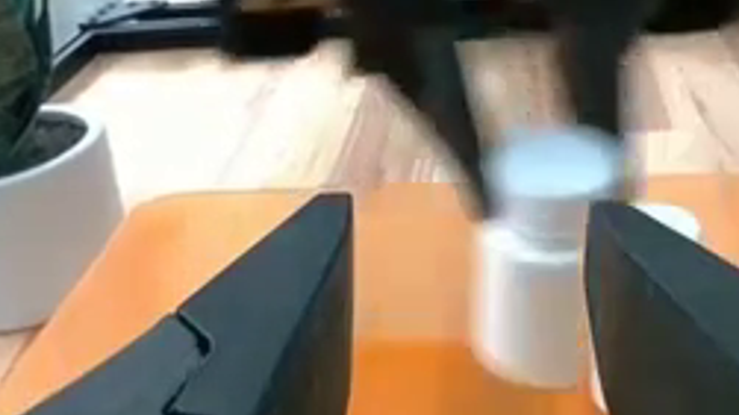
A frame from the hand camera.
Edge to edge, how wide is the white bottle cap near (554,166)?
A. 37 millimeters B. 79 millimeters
A. 37 millimeters
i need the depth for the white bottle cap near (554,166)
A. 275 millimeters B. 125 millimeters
A. 275 millimeters
